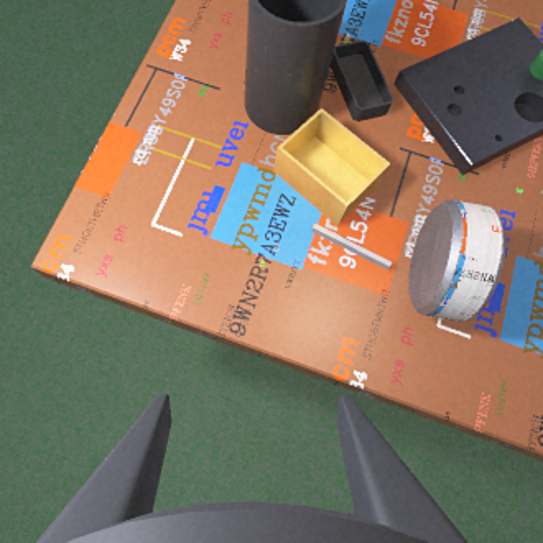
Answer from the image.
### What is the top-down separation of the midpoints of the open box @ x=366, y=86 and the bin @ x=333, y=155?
4.1 inches

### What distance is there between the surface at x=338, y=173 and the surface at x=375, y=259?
3.4 inches

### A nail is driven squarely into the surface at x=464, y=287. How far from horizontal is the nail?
43 deg

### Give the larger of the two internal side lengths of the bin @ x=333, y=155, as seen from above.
2.7 inches

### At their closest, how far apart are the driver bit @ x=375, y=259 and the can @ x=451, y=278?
0.6 inches

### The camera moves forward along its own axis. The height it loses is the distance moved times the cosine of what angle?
21 deg

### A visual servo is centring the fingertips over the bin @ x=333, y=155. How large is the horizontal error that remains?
8.7 inches

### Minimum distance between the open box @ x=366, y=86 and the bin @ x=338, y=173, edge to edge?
1.5 inches

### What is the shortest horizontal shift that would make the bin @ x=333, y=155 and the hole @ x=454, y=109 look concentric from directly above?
5.1 inches

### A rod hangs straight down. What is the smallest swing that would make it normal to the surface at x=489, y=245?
6 deg

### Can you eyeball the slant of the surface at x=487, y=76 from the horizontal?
0 deg

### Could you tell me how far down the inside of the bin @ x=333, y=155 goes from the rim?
1.3 inches

